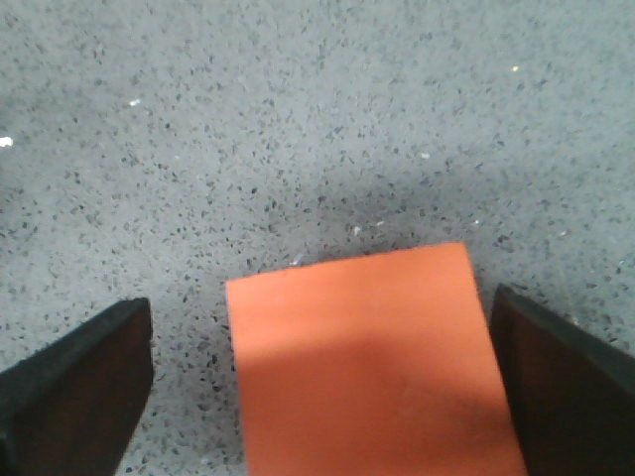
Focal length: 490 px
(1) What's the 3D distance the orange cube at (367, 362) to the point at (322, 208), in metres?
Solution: 0.09 m
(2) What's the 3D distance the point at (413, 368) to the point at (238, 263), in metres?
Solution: 0.09 m
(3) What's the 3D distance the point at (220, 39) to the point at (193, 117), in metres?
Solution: 0.04 m
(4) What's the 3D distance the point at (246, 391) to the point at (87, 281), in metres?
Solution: 0.10 m
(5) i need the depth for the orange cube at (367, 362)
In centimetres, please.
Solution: 11 cm
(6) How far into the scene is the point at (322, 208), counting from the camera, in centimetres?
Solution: 19 cm
